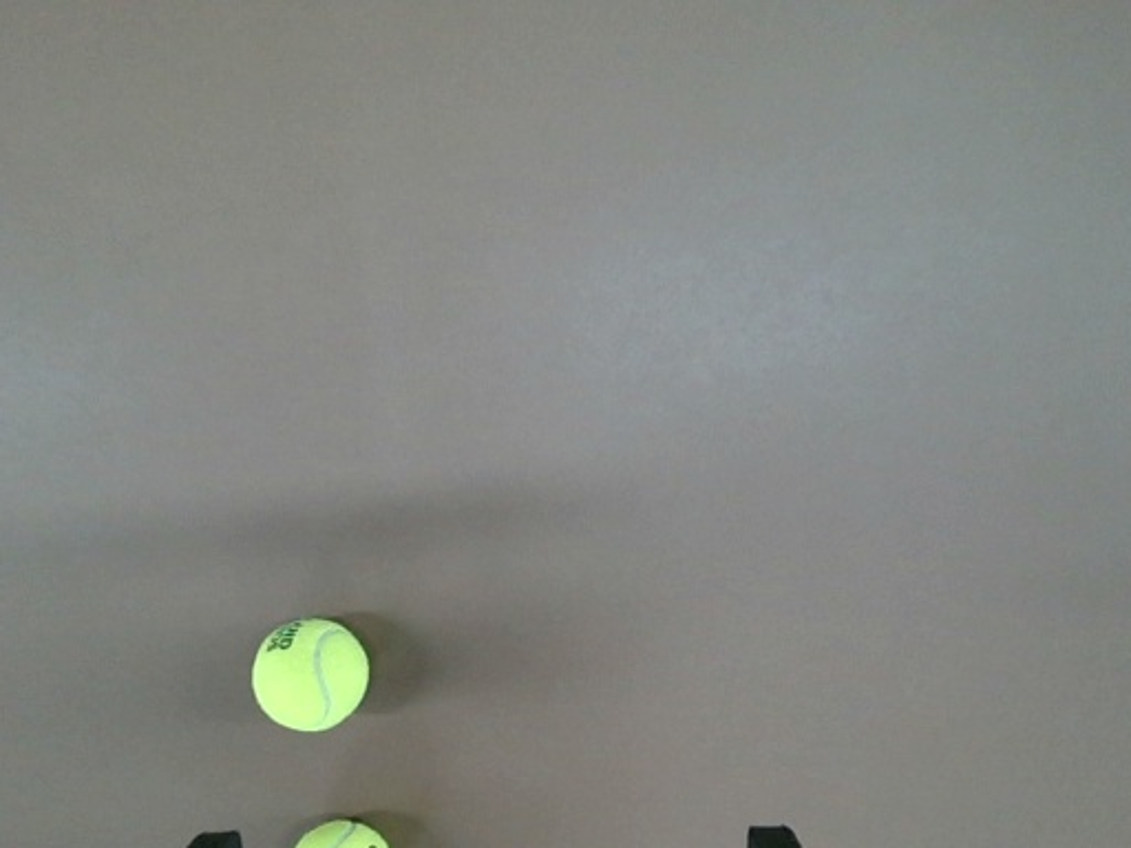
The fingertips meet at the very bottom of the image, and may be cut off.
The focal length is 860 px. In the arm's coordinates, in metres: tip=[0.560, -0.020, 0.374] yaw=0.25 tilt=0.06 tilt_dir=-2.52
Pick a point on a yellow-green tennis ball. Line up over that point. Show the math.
Yellow-green tennis ball: at (310, 663)
Going straight down, the gripper lands at: (565, 546)
Offset right in the image ≈ -0.144 m
Offset up in the image ≈ -0.058 m
Image right, in the arm's axes = (cos(yaw), sin(yaw)) = (cos(0.25), sin(0.25)) = (0.969, 0.247)
Image up, in the arm's axes = (-sin(yaw), cos(yaw)) = (-0.247, 0.969)
Move = offset right * image right + offset up * image up = -0.144 * (0.969, 0.247) + (-0.058) * (-0.247, 0.969) = (-0.125, -0.092) m
Goal = tip + move = (0.560, -0.020) + (-0.125, -0.092) = (0.435, -0.112) m
Length of the move = sqrt((-0.125)^2 + (-0.092)^2) = 0.155 m
Lined up already (within 0.02 m)? 0.155 >= 0.02, so no
